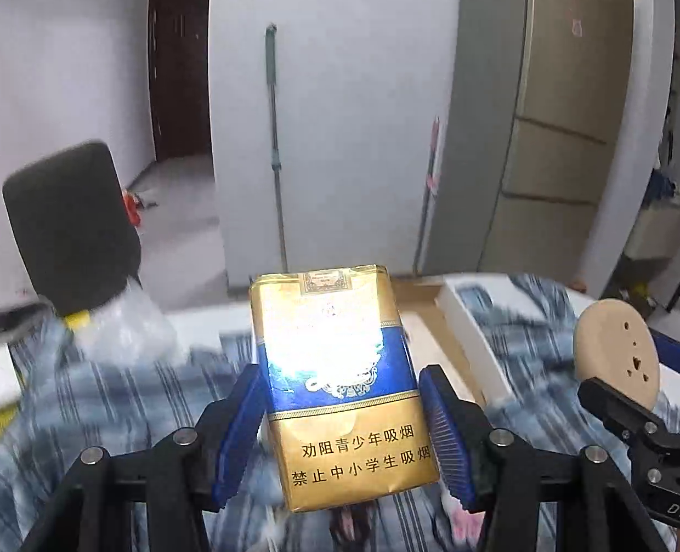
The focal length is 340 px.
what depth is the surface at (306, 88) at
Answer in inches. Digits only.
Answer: 43.6
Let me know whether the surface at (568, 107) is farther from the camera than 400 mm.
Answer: Yes.
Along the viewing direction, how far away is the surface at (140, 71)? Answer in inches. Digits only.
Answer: 103.6
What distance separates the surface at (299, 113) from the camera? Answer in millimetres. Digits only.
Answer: 1159
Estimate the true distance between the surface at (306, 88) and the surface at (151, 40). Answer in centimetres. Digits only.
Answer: 310.9
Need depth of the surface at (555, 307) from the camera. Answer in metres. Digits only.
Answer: 0.439
